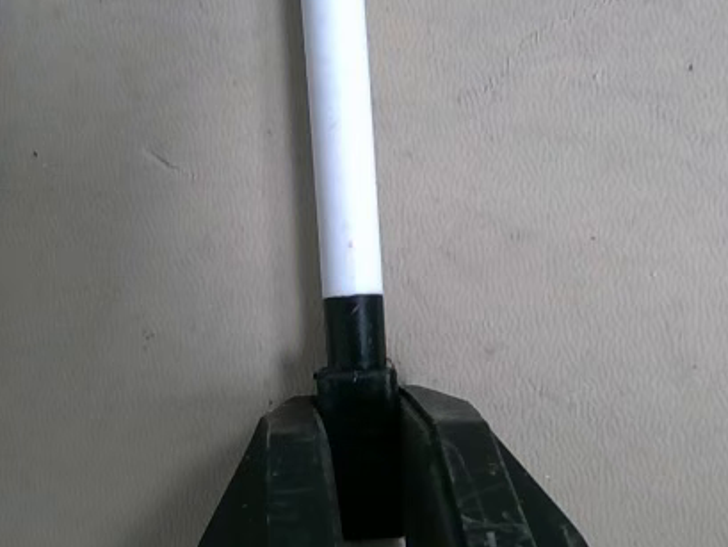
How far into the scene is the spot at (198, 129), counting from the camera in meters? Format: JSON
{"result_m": 0.111}
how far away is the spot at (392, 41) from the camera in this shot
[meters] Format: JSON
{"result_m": 0.113}
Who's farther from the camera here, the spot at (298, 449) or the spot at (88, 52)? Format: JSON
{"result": "spot at (88, 52)"}
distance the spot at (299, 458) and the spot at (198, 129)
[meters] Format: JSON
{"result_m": 0.059}
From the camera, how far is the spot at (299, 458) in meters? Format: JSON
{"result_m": 0.075}
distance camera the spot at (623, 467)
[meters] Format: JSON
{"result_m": 0.111}
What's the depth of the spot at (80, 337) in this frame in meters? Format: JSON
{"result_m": 0.107}
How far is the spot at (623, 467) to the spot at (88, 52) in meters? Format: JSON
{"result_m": 0.107}
